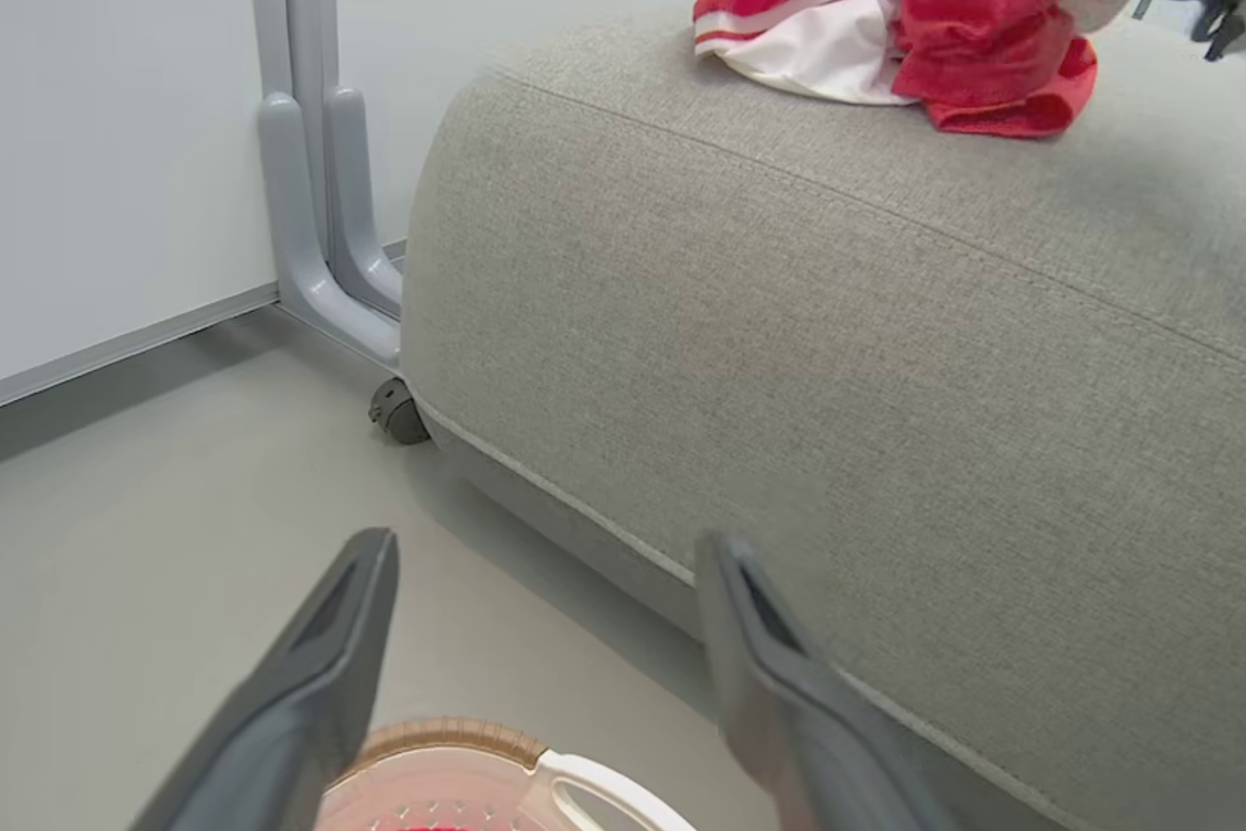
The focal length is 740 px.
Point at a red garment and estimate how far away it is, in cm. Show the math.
Pixel: (1000, 61)
Opposite edges: (901, 64), (1096, 64)
Span in the image = 1096 - 901 = 195 px
True span ≈ 8.2 cm
Depth = focal length × true span / span in the image = 740 × 8.2 / 195 = 31.1 cm
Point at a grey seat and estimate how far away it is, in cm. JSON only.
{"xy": [1067, 381], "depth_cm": 27.6}
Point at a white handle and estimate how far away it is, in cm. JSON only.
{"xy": [566, 772], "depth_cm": 28.6}
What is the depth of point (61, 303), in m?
0.54
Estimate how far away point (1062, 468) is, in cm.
28.2
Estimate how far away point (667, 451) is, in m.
0.39
